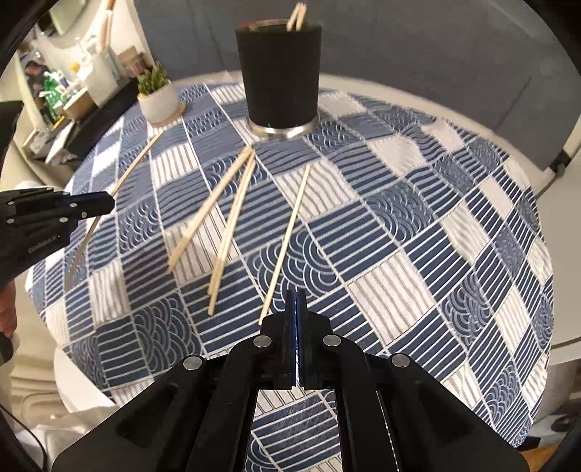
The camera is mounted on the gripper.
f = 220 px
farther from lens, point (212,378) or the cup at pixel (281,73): the cup at pixel (281,73)
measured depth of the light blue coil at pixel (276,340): can't see any light blue coil
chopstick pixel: (286,243)
